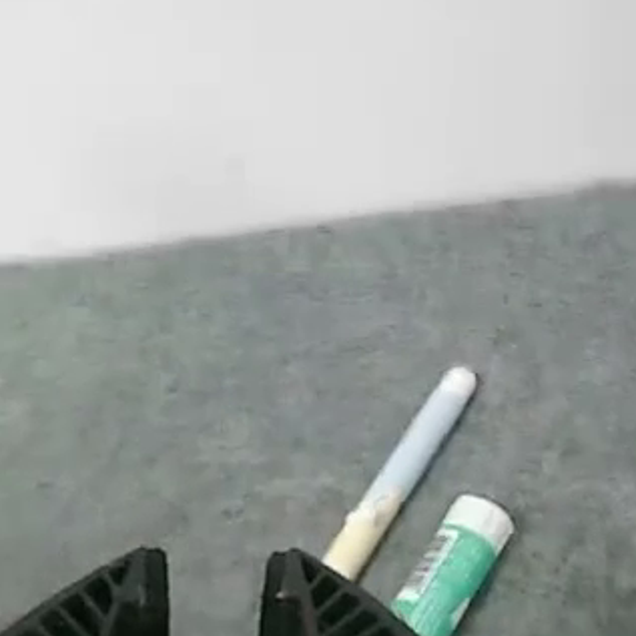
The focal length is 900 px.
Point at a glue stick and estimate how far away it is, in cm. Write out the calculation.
Pixel: (476, 526)
Endpoints: (425, 551), (480, 585)
Span in pixels = sqrt((480 - 425)^2 + (585 - 551)^2) = 65 px
Physical span ≈ 1.9 cm
Depth = focal length * physical span / span in pixels = 900 * 1.9 / 65 = 26.3 cm
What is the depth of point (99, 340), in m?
0.44
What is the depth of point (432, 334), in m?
0.38
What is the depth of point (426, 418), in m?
0.34
